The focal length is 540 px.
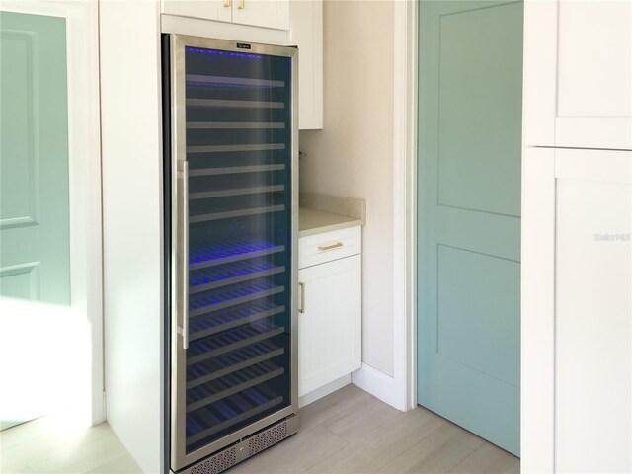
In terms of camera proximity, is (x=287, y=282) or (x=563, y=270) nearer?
(x=563, y=270)

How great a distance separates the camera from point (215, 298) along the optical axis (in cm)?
226

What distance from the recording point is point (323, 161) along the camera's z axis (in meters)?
3.15

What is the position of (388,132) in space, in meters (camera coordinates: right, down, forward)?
(0.37, -0.53, 2.73)

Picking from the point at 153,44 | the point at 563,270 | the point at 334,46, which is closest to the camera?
the point at 563,270

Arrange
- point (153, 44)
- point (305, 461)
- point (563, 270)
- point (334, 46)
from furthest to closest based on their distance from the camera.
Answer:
1. point (334, 46)
2. point (305, 461)
3. point (153, 44)
4. point (563, 270)

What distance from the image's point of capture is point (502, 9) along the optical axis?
2.23 meters

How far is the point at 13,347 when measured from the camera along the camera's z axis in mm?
2533

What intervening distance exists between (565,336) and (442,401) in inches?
70.7

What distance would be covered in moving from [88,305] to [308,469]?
4.19 feet

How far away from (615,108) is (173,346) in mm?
1714

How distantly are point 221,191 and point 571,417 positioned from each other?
152 cm

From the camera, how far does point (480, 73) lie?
7.74 ft

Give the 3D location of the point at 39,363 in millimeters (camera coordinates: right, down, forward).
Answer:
(-1347, 617, 2629)

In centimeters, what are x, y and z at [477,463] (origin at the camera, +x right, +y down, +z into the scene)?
(71, 100, 239)

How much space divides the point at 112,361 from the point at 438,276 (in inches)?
64.2

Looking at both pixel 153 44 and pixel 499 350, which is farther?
pixel 499 350

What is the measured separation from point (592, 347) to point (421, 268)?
1724 mm

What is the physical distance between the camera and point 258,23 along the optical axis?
2.24m

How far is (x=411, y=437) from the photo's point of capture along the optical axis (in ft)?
8.46

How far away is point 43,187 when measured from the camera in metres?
2.51

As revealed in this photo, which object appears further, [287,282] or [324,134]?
[324,134]

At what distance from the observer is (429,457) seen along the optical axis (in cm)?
243
